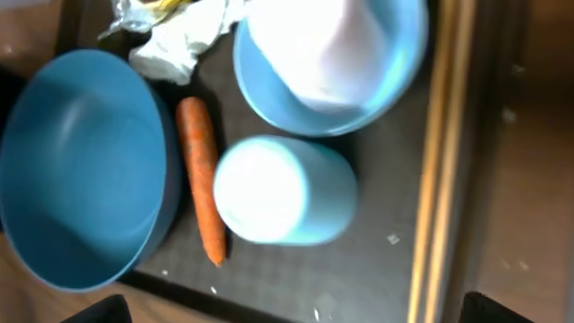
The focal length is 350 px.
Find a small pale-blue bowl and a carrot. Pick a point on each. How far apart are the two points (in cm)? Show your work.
Small pale-blue bowl: pixel (261, 93), depth ~ 24.4 cm
Carrot: pixel (194, 121), depth ~ 27.9 cm
Gap in the image plane ~ 5.7 cm
Depth gap = 27.9 - 24.4 = 3.5 cm
Straight-line distance = sqrt(gap in the image plane**2 + depth gap**2) = sqrt(5.7**2 + 3.5**2) = 6.7 cm
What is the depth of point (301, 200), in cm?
17.8
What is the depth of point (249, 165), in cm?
18.9
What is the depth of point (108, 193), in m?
0.346
